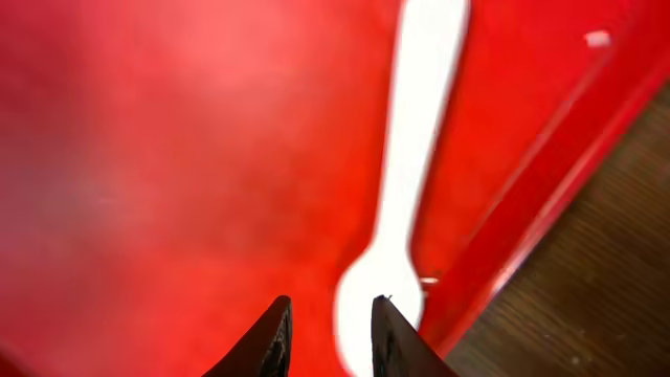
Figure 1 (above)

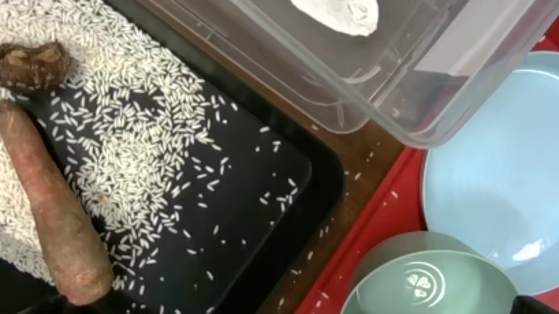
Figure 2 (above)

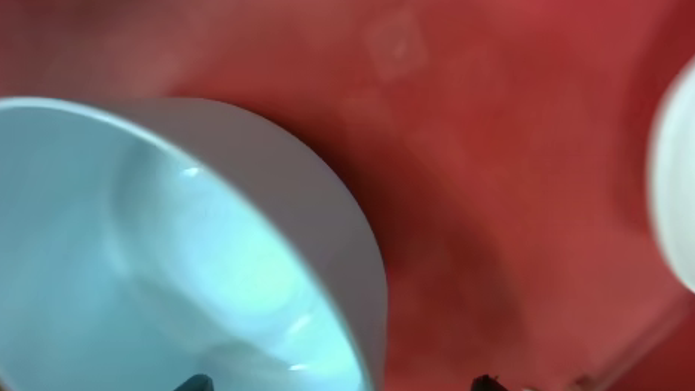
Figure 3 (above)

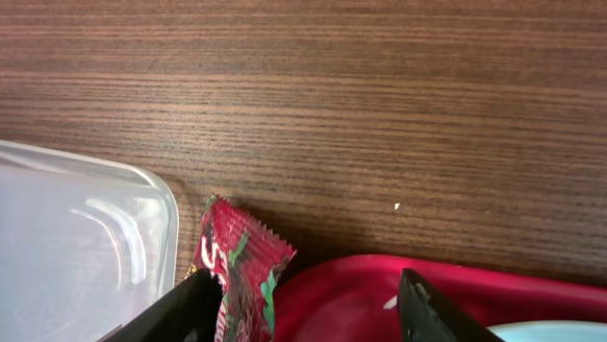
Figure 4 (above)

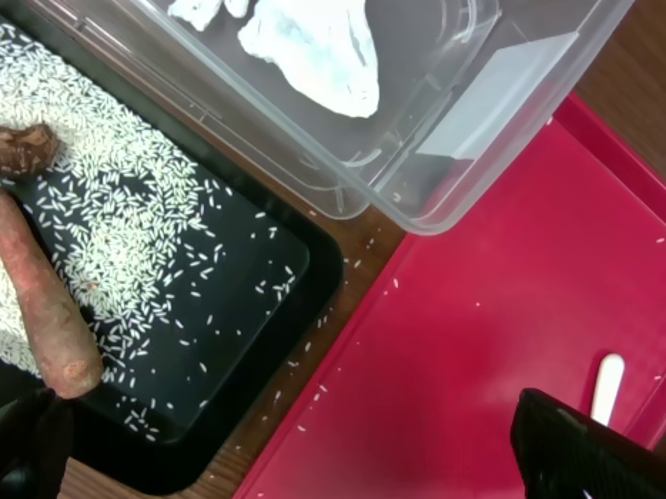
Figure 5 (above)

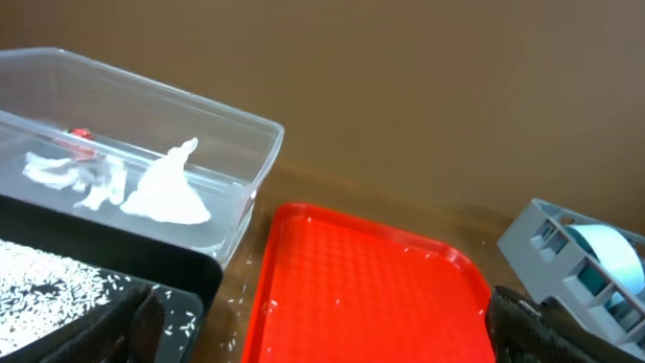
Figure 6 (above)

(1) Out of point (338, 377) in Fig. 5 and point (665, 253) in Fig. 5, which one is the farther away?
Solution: Point (665, 253) in Fig. 5
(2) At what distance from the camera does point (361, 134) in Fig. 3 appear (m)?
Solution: Approximately 0.117 m
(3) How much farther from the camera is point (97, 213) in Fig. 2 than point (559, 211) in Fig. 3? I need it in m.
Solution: 0.176 m
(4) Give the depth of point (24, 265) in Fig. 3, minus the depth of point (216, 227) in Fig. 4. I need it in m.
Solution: 0.033 m
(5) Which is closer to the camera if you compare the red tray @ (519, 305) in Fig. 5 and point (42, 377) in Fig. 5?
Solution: Point (42, 377) in Fig. 5
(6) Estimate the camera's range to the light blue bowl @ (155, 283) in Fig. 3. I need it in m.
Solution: Approximately 0.158 m
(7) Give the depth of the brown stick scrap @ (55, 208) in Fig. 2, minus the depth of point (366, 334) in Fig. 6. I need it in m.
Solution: -0.070 m
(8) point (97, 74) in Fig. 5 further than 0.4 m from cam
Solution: No
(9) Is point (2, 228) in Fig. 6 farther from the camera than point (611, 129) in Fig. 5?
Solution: No
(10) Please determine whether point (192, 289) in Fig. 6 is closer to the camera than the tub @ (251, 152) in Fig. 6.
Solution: Yes
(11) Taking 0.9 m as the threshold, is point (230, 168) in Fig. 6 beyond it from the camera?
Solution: No
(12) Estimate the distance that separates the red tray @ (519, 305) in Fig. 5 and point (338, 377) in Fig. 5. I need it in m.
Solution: Approximately 0.150 m
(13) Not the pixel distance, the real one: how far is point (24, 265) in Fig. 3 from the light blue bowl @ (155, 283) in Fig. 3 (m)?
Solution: Approximately 0.038 m
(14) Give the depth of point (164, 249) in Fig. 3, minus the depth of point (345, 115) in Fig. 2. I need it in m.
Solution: -0.152 m
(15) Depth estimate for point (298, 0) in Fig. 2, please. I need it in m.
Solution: Approximately 0.276 m
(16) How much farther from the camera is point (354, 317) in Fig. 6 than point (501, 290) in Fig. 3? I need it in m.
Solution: 0.222 m
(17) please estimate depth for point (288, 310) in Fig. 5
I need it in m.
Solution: Approximately 0.307 m
